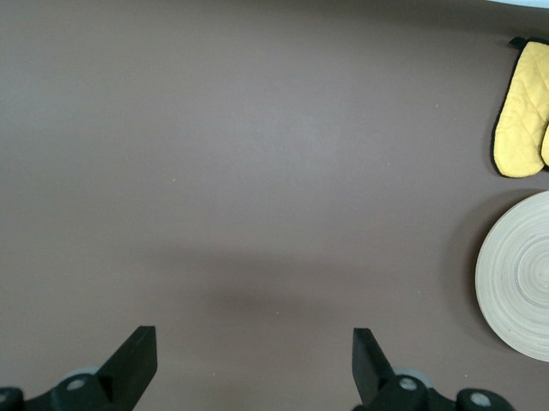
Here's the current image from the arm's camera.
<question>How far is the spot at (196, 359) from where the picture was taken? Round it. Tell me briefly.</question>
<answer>Somewhere near 24 inches.</answer>
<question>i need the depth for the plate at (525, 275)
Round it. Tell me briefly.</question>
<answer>About 22 inches from the camera.</answer>
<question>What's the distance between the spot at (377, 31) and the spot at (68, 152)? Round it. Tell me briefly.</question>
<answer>roughly 23 inches</answer>
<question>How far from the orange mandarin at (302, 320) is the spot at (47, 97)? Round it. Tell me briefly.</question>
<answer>The camera can't see the orange mandarin from here.</answer>
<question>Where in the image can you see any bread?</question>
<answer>I can't see the bread here.</answer>
